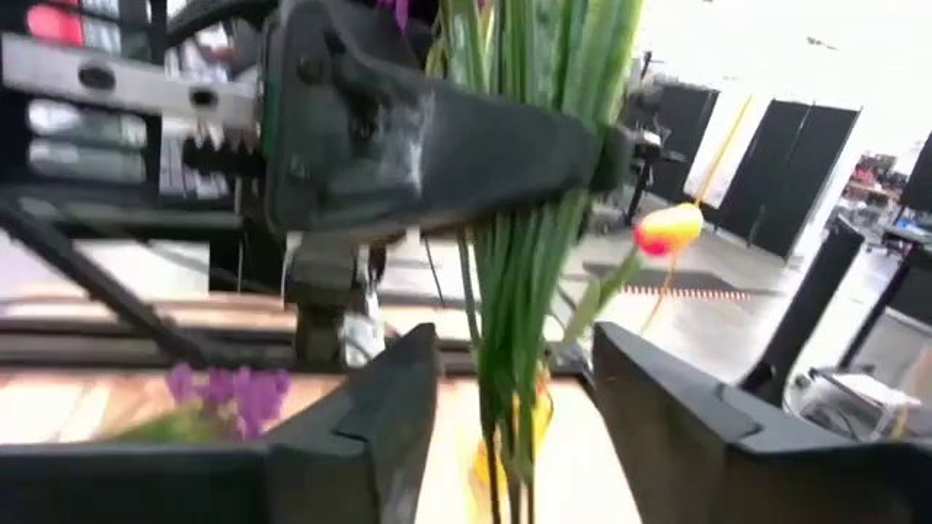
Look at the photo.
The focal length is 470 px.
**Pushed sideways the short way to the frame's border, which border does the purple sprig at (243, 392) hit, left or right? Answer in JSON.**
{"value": "left"}

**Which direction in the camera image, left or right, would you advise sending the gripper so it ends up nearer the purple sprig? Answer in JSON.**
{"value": "left"}

